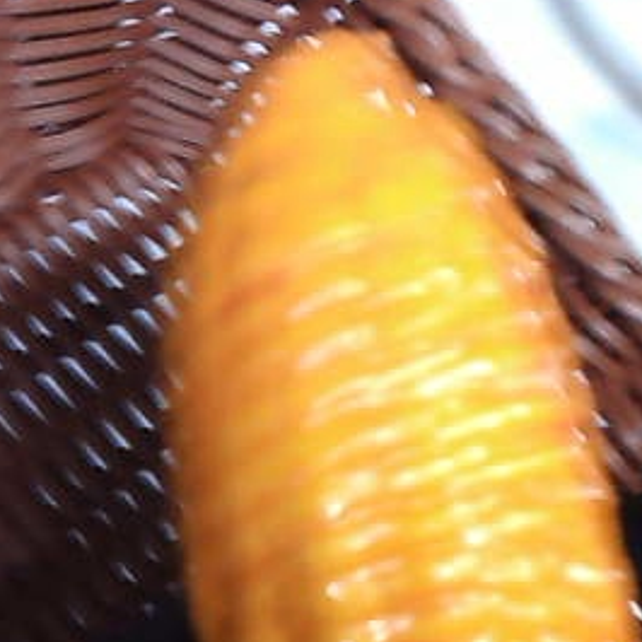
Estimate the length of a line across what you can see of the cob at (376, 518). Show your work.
True span: about 4.6 cm
Edges: (188, 550), (607, 480)
Span in pixels = sqrt((607 - 188)^2 + (550 - 480)^2) = 425 px
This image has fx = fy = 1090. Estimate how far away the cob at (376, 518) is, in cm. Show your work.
Depth = focal length * true span / span in pixels = 1090 * 4.6 / 425 = 11.8 cm
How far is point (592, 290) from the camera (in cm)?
22.2
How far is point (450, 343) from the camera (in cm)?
11.4
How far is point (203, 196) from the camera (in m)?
0.128
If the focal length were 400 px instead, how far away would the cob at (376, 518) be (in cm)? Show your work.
Depth = focal length * true span / span in pixels = 400 * 4.6 / 425 = 4.3 cm
